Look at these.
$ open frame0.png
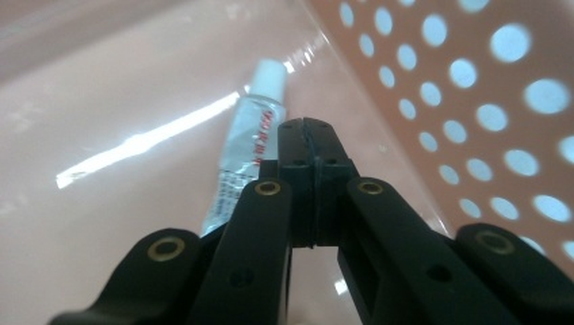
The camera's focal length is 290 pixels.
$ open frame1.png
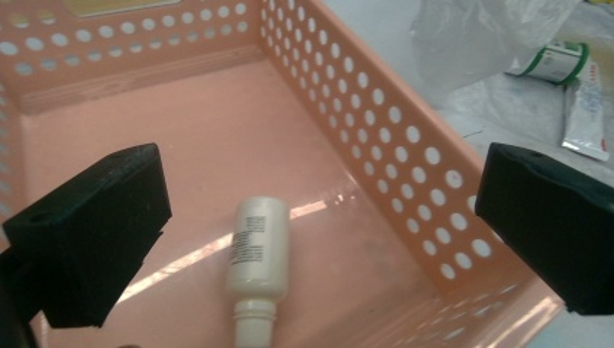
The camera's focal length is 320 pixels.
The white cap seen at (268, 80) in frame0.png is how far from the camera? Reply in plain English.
Depth: 130 mm.
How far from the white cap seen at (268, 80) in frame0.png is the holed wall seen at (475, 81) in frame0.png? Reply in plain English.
Approximately 79 mm.
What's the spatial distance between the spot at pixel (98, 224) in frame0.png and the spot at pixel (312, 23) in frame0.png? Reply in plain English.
roughly 131 mm
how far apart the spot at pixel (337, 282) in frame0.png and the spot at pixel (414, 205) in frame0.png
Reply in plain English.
roughly 49 mm
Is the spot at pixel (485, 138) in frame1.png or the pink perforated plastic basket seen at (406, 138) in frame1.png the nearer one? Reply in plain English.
The nearer one is the pink perforated plastic basket seen at (406, 138) in frame1.png.
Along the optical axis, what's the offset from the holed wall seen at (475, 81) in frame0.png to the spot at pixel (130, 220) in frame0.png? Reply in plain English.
Roughly 40 mm.
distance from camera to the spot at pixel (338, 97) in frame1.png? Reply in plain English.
The depth is 208 mm.
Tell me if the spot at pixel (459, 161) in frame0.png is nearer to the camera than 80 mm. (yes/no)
No
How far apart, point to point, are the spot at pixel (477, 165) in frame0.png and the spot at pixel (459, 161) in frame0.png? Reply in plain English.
It's about 7 mm.
